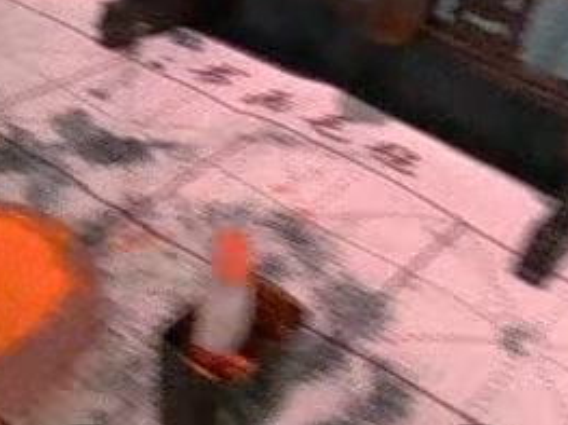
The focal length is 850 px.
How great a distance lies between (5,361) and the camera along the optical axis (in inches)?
9.73

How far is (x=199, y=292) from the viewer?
0.31 meters

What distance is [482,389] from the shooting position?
11.25 inches

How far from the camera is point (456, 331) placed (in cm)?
30.8

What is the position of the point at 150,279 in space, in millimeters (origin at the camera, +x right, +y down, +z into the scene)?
(-49, 24, 308)

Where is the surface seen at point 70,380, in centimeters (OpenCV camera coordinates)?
(-6.7, 5.3, 26.6)

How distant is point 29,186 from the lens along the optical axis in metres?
0.34

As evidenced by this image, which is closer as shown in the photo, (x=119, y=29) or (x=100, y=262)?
(x=100, y=262)

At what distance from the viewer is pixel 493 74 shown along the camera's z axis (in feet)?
1.19

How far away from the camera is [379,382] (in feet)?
0.93

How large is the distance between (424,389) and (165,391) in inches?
3.50

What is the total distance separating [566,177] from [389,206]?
0.10 metres

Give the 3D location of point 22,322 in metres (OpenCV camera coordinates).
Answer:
(-0.080, 0.034, 0.259)

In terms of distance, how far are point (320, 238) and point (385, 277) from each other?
0.103 ft

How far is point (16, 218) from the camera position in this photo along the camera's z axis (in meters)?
0.30

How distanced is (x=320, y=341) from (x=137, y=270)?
72 mm

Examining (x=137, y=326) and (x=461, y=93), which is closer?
(x=137, y=326)

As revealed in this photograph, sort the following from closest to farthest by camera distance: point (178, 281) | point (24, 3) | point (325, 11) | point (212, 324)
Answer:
1. point (212, 324)
2. point (178, 281)
3. point (24, 3)
4. point (325, 11)

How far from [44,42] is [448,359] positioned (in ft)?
0.91

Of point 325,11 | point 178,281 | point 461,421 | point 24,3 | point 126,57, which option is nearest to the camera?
point 461,421

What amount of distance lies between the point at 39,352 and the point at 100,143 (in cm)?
14.4

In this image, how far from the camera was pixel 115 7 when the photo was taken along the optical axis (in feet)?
1.46
